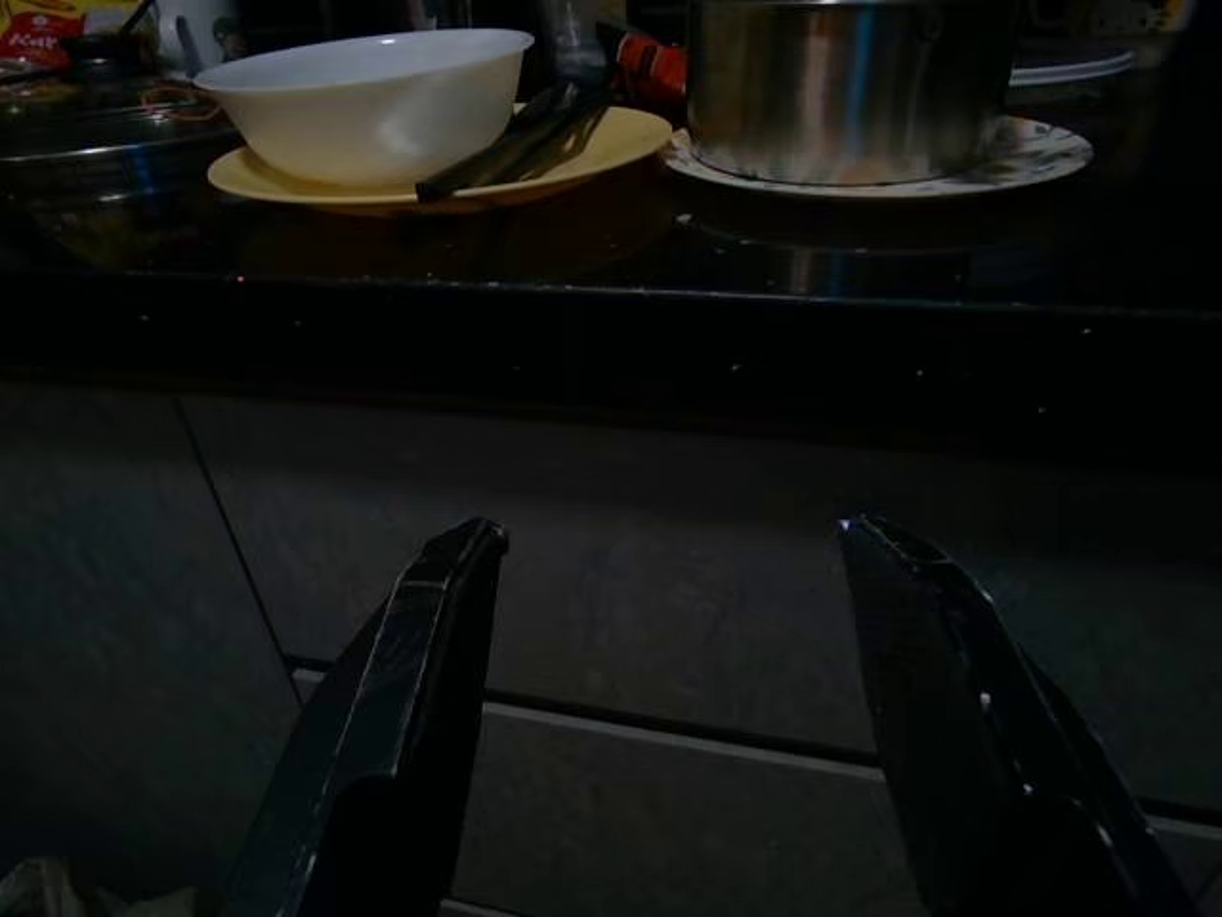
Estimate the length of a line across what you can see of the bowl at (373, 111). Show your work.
Actual size ≈ 12.4 cm
Edge pixels: (237, 126), (514, 96)
Size in the image = √((514 - 237)² + (126 - 96)²) = 279 px
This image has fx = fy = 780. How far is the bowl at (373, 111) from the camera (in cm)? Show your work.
Distance = focal length · actual size / size in the image = 780 · 12.4 / 279 = 34.7 cm
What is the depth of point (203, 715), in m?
0.510
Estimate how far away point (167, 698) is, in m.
0.511
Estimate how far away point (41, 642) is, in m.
0.513
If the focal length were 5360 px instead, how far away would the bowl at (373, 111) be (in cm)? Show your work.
Distance = focal length · actual size / size in the image = 5360 · 12.4 / 279 = 238.2 cm
